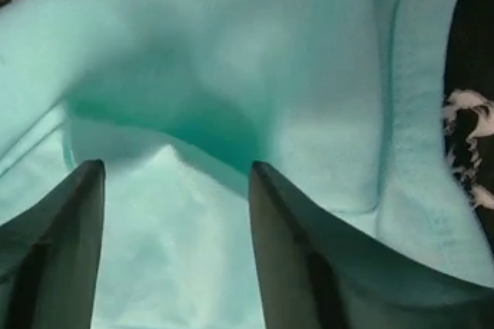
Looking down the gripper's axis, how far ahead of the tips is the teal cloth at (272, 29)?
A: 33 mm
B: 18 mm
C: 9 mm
A
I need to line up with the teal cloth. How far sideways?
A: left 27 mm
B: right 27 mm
B
